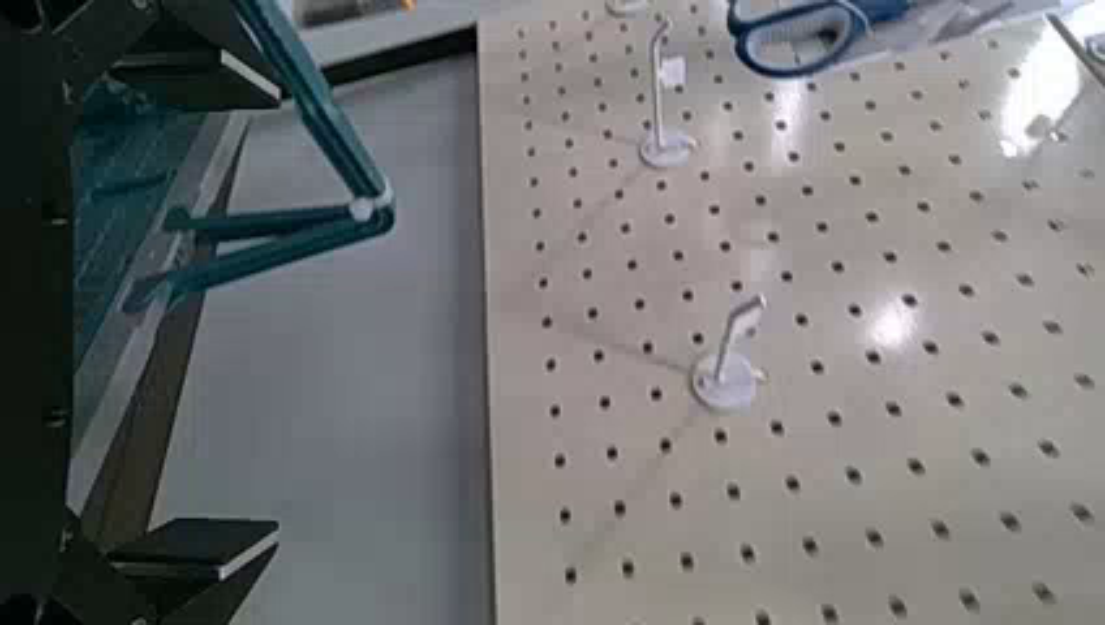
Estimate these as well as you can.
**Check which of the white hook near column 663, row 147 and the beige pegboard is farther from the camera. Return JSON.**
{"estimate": "white hook"}

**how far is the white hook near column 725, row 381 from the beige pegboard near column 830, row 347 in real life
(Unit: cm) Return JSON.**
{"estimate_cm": 5.9}

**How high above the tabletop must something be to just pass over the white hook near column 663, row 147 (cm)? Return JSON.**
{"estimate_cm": 5.0}

